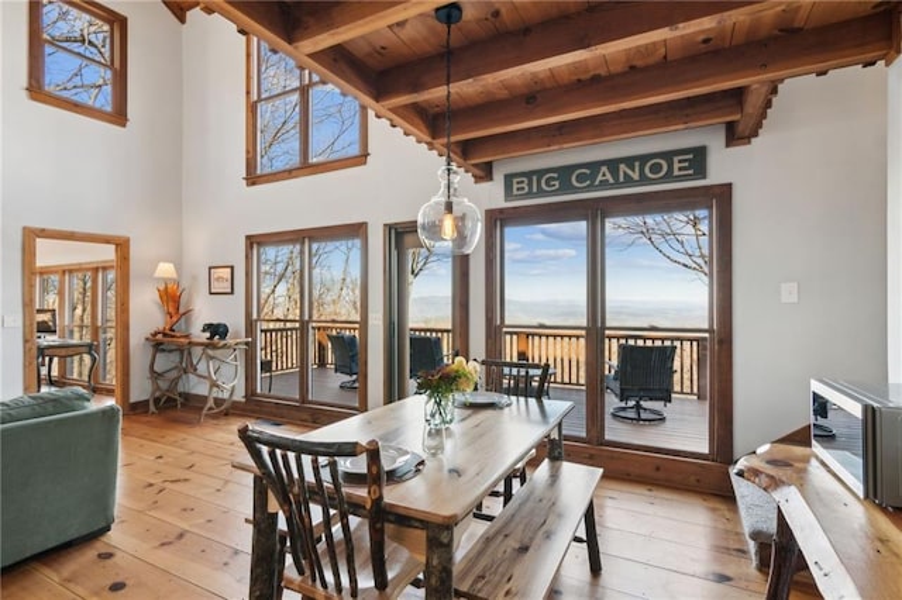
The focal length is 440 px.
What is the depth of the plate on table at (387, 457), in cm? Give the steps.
Edge pixels: (337, 462), (410, 454)
Physical size ≈ 25.8 cm
Size in pixels = √((410 − 337)² + (462 − 454)²) = 73 px
Distance = focal length × physical size ÷ size in pixels = 440 × 25.8 ÷ 73 = 155.5 cm
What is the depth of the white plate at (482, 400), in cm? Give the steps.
Edge pixels: (455, 399), (509, 399)
Physical size ≈ 30.5 cm
Size in pixels = 509 − 455 = 54 px
Distance = focal length × physical size ÷ size in pixels = 440 × 30.5 ÷ 54 = 248.5 cm
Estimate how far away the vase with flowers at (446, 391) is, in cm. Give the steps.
Edge pixels: (473, 361), (430, 426)
Physical size ≈ 34.0 cm
Size in pixels = √((473 − 430)² + (426 − 361)²) = 78 px
Distance = focal length × physical size ÷ size in pixels = 440 × 34.0 ÷ 78 = 191.8 cm
